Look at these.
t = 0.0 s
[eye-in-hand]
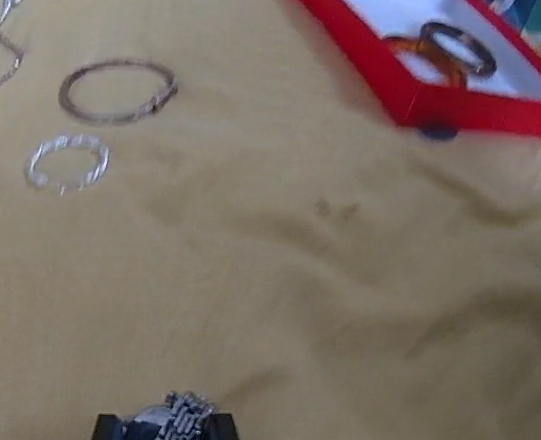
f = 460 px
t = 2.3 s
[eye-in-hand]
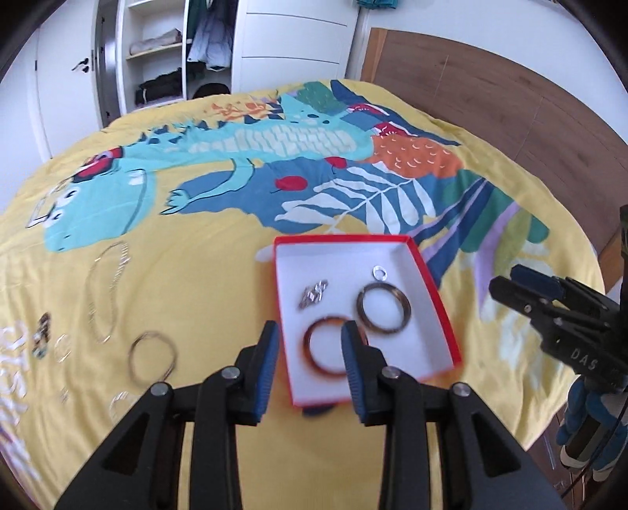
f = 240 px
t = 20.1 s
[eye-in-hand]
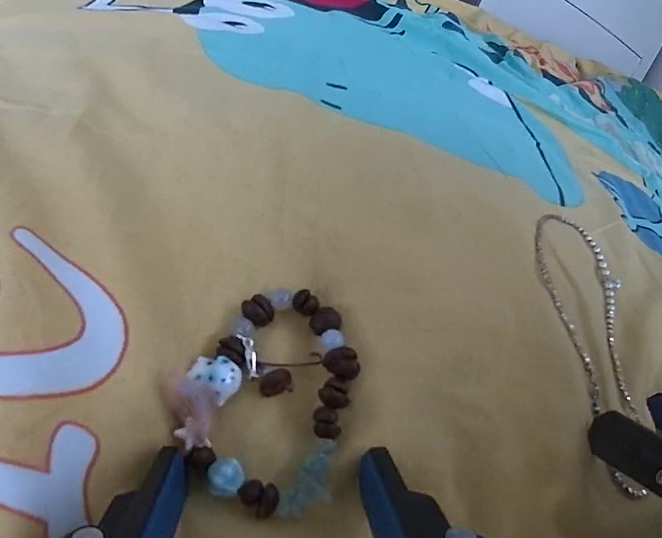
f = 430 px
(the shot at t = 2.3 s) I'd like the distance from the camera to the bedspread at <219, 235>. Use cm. Estimated at 33.9 centimetres.
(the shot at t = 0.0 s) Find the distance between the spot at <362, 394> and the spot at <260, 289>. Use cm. Approximately 5.6 centimetres.
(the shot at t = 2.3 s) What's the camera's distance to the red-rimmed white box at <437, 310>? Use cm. Its depth is about 28.4 centimetres.
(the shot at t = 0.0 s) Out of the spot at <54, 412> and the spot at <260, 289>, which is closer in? Going with the spot at <54, 412>.
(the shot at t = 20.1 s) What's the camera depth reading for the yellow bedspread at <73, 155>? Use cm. Its depth is about 15.2 centimetres.
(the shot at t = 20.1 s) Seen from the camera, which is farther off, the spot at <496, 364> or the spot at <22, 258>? The spot at <496, 364> is the farther one.
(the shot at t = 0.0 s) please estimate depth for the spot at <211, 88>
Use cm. Maybe 26.2 centimetres.
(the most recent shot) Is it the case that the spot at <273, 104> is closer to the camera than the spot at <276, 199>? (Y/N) N
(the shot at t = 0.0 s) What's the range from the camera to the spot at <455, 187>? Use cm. The depth is 25.0 centimetres.
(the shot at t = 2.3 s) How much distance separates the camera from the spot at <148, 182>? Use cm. Around 40.9 centimetres.
